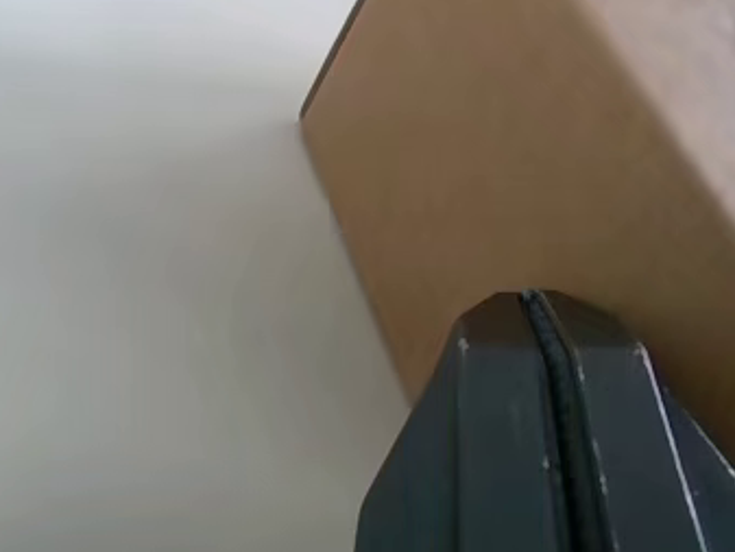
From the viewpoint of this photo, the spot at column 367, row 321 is 14 cm away.
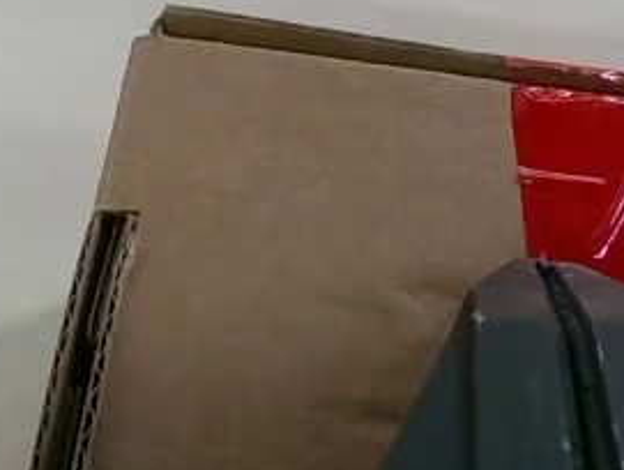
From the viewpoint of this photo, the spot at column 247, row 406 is 9 cm away.
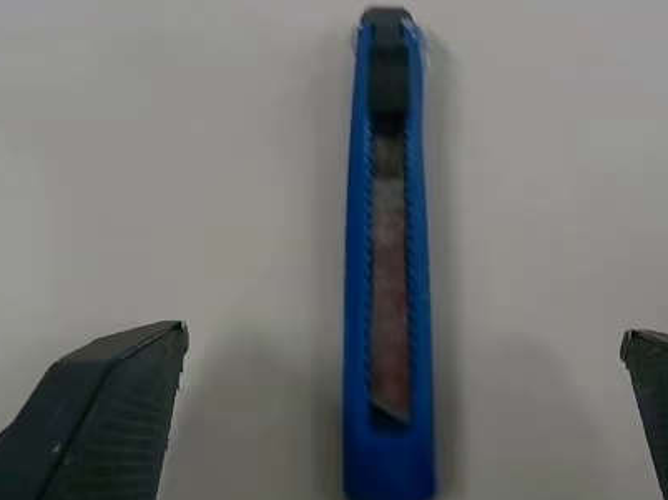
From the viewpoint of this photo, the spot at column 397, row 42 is 15 cm away.
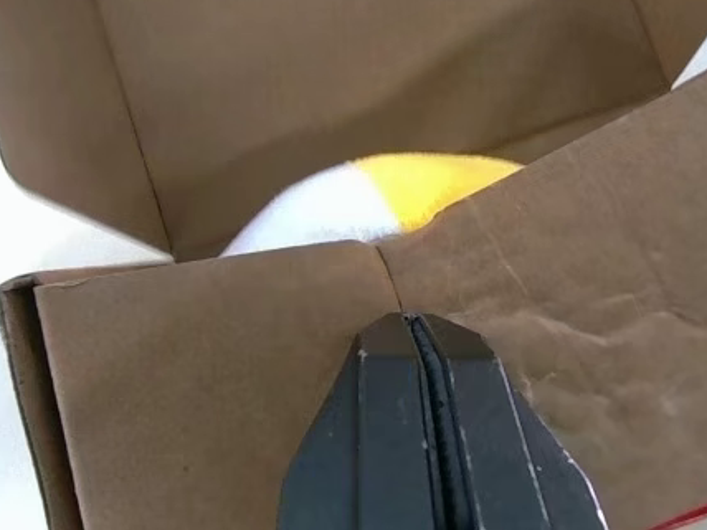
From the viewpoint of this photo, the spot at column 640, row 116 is 10 cm away.
